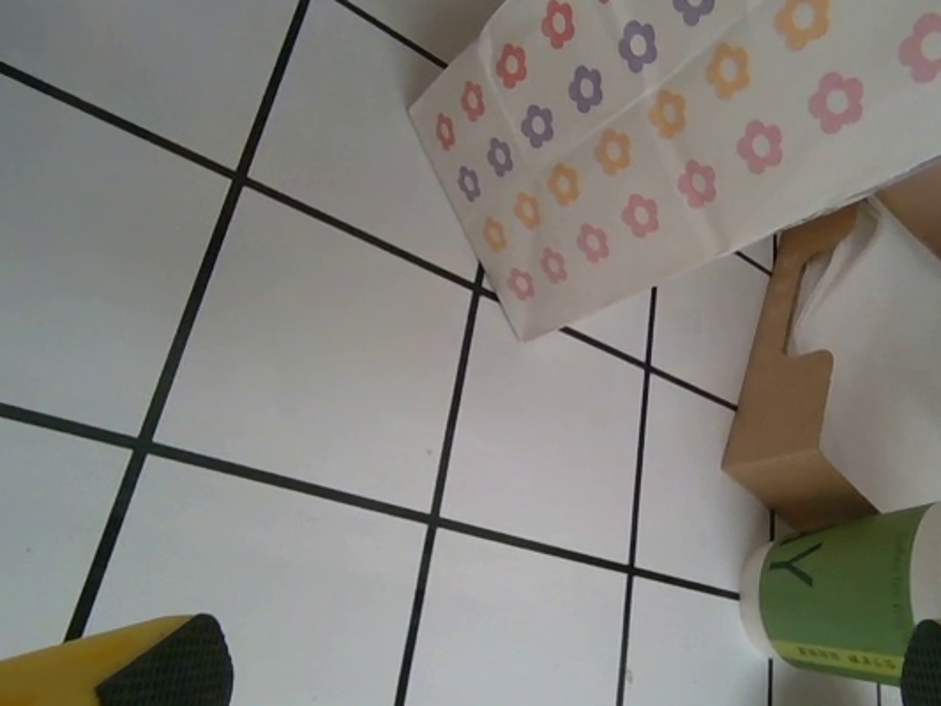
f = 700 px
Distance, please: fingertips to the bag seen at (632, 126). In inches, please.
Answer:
about 7.0 inches
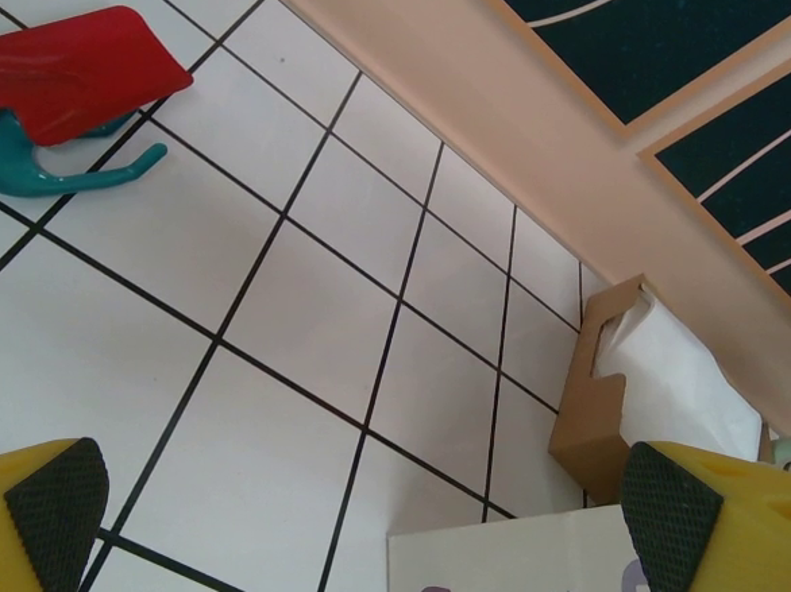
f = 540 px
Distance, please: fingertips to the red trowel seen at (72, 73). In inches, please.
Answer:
about 10.4 inches
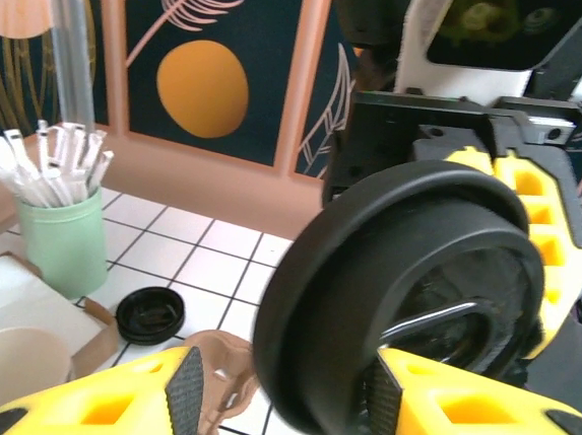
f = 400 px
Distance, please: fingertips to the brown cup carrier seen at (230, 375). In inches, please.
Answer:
about 17.7 inches
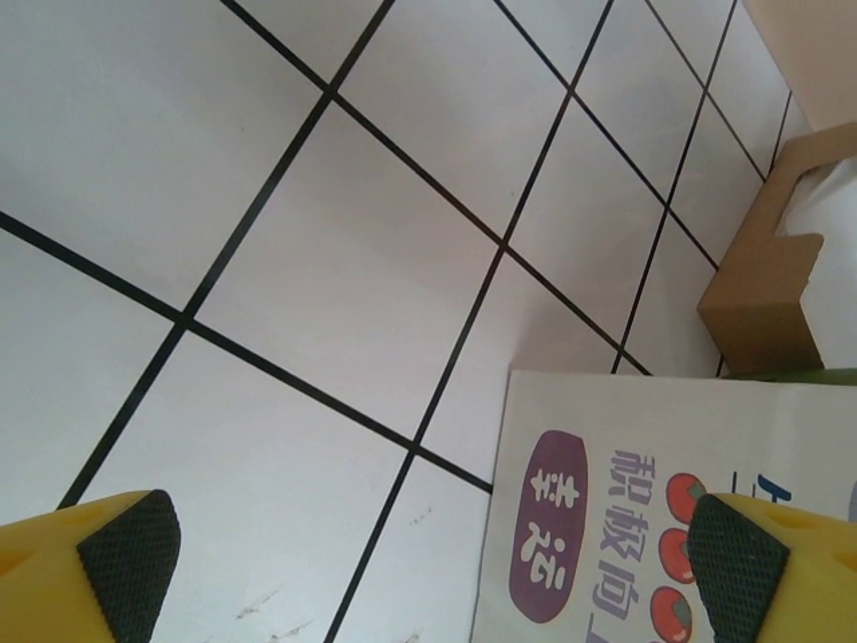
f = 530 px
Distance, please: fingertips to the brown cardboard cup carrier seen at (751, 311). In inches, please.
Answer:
about 11.6 inches
